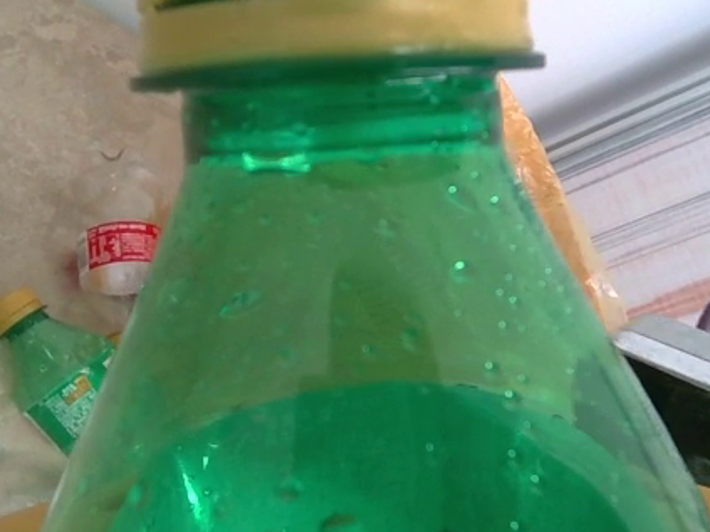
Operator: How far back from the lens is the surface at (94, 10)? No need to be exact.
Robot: 605mm
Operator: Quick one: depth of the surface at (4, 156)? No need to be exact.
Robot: 460mm
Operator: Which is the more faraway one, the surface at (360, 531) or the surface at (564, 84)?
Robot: The surface at (564, 84)
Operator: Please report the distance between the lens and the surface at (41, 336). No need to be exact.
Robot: 397mm
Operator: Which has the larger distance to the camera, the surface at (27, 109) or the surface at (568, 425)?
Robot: The surface at (27, 109)
